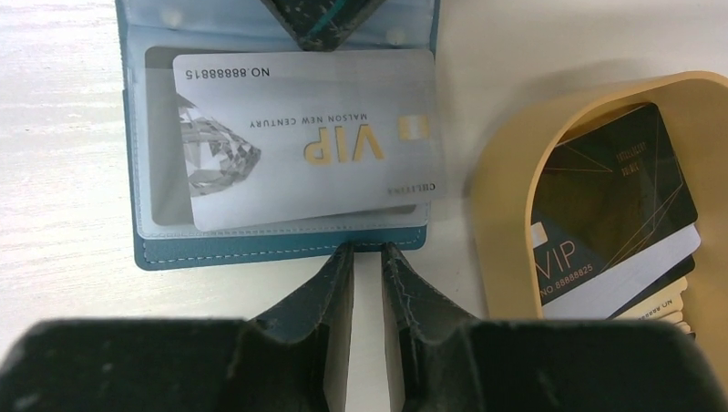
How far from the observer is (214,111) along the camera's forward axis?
12.4cm

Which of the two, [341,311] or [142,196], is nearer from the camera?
[341,311]

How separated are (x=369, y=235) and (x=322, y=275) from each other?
4.2 centimetres

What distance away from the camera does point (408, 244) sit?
6.00 inches

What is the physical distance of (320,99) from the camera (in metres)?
0.132

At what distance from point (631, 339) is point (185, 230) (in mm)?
127

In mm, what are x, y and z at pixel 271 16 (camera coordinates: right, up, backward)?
(-29, 60, -124)

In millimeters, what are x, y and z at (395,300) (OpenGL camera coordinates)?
(7, -22, -90)

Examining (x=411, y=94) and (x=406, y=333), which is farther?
(x=411, y=94)

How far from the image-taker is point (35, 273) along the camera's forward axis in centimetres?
13.0

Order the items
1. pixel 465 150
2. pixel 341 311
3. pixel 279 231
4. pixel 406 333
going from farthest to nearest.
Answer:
pixel 465 150 > pixel 279 231 > pixel 341 311 > pixel 406 333

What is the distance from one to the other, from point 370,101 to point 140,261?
94 millimetres

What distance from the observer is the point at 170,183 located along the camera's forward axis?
0.126 meters

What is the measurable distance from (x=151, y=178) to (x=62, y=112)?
0.111 feet

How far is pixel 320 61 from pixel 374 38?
0.021 metres

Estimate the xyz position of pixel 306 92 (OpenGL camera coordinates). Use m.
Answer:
(-0.019, 0.038, -0.130)

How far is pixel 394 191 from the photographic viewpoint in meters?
0.143

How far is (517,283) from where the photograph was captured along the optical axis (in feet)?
0.441

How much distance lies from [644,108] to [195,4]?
0.562 ft

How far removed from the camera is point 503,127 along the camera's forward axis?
0.507 ft

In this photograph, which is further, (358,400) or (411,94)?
(358,400)

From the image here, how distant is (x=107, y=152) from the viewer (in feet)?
0.421

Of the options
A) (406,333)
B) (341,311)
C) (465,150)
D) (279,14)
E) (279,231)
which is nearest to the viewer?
(406,333)
